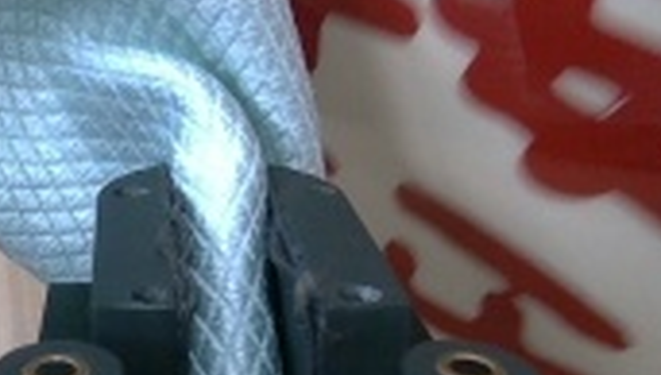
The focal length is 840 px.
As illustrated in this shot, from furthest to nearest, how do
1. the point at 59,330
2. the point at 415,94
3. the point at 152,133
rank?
1. the point at 415,94
2. the point at 152,133
3. the point at 59,330

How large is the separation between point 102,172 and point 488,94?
5.1cm

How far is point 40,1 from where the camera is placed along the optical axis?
3.64 inches

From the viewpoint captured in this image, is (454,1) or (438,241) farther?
(438,241)

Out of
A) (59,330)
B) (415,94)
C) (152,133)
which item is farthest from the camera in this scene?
(415,94)

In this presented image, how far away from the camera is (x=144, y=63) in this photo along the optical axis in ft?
0.318

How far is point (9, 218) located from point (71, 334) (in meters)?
0.036

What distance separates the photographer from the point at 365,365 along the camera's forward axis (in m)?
0.078

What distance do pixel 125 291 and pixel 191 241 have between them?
0.66 inches

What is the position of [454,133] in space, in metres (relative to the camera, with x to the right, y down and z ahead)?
(0.016, -0.007, 0.123)

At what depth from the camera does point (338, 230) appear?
0.292 ft

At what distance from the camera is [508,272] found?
13.2 cm

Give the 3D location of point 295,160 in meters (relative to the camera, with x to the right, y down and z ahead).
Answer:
(-0.005, -0.003, 0.108)

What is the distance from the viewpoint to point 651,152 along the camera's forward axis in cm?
10.9

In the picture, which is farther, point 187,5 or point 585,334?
point 585,334

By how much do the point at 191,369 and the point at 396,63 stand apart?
5.7 cm

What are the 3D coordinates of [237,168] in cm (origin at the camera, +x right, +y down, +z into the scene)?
(-1.0, -0.2, 9.4)

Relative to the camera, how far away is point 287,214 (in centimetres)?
9.2

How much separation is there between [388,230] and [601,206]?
3.5 centimetres

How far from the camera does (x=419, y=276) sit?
143 mm

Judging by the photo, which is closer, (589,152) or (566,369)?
(589,152)

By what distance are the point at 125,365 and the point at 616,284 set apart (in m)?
0.074

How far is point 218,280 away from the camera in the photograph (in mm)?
87
